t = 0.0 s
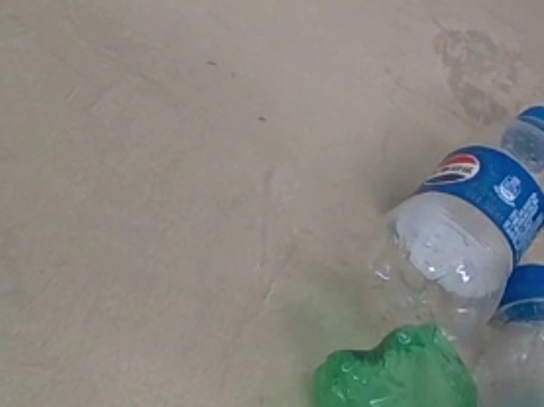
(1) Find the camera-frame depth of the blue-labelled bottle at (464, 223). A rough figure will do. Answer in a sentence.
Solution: The estimated depth of the blue-labelled bottle at (464, 223) from the camera is 32 centimetres.
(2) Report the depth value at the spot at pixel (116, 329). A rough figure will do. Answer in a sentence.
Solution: From the lens, the spot at pixel (116, 329) is about 29 centimetres away.
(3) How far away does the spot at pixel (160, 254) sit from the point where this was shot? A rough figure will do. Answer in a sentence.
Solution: The distance between the lens and the spot at pixel (160, 254) is 31 centimetres.
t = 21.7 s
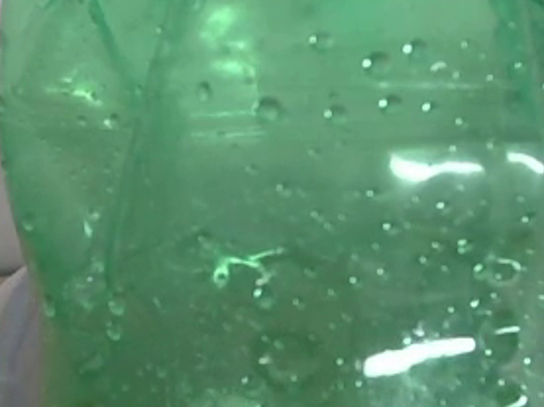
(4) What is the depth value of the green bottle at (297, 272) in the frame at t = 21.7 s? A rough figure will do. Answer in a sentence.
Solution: From where the picture was taken, the green bottle at (297, 272) in the frame at t = 21.7 s is about 7 centimetres away.
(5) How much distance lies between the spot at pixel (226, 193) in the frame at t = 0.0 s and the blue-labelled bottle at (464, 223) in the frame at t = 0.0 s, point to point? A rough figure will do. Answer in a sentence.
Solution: The spot at pixel (226, 193) in the frame at t = 0.0 s and the blue-labelled bottle at (464, 223) in the frame at t = 0.0 s are 10 centimetres apart.
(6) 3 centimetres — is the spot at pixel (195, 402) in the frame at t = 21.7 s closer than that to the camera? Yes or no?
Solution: no
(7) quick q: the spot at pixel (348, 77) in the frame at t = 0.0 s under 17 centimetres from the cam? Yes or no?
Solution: no
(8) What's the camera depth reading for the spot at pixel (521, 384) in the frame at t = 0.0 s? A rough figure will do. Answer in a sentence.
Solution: Measured from the camera, the spot at pixel (521, 384) in the frame at t = 0.0 s is 32 centimetres away.
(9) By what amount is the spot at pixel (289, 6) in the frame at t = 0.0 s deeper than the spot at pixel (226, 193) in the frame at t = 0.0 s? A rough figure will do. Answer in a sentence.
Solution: The spot at pixel (289, 6) in the frame at t = 0.0 s is more remote from the camera than the spot at pixel (226, 193) in the frame at t = 0.0 s by 7 centimetres.
